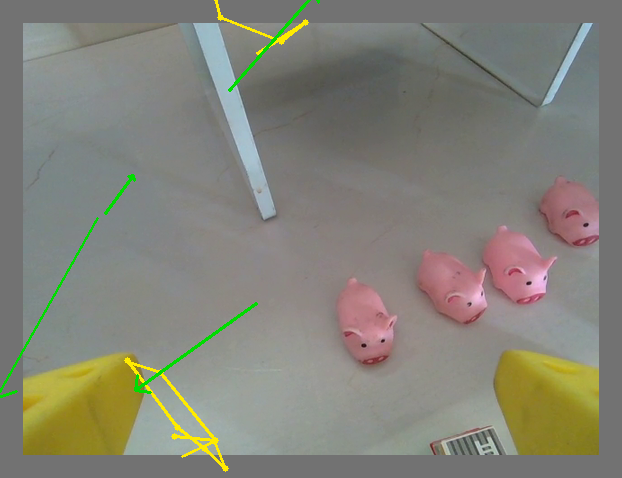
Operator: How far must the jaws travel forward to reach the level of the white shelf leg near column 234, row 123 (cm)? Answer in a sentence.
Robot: The fingertips would draw even with the white shelf leg near column 234, row 123 after a forward move of 15.3 cm.
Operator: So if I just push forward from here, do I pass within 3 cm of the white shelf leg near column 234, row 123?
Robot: no
